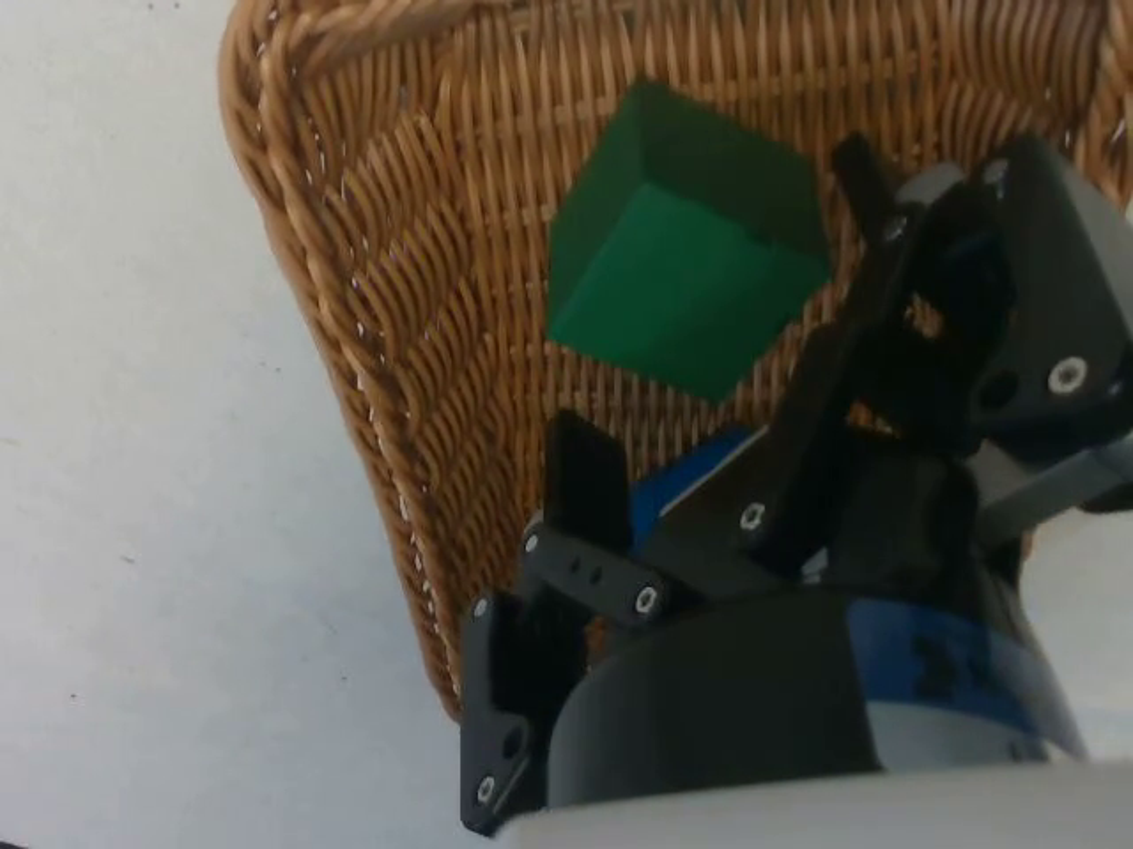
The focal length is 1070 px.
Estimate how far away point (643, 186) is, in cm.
22.8
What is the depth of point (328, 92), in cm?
24.3
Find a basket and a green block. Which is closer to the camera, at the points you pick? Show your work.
Basket: at (411, 137), depth: about 27.3 cm
Green block: at (691, 239), depth: about 23.8 cm
Compare the depths: 23.8 < 27.3
Closer: green block
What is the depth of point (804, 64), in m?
0.267
